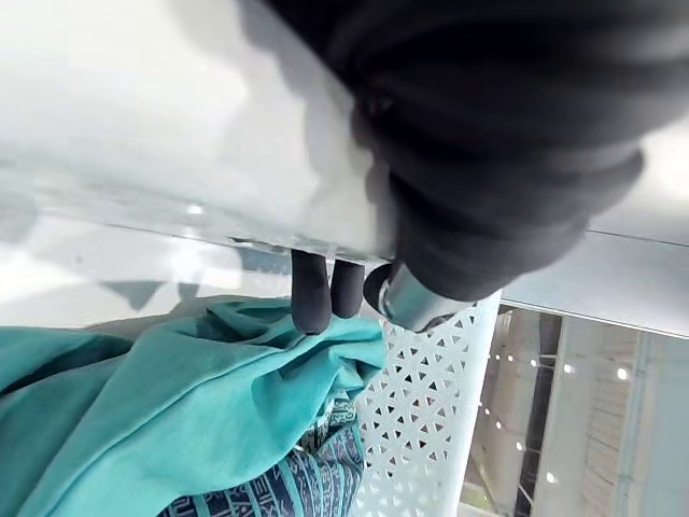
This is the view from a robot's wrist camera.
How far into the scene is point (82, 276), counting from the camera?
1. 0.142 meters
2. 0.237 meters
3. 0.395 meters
1.
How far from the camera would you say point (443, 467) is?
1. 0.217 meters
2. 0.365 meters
1.
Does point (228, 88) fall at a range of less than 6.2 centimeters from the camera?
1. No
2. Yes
2.
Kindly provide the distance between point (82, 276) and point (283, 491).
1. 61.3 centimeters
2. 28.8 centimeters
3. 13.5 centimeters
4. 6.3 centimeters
3.
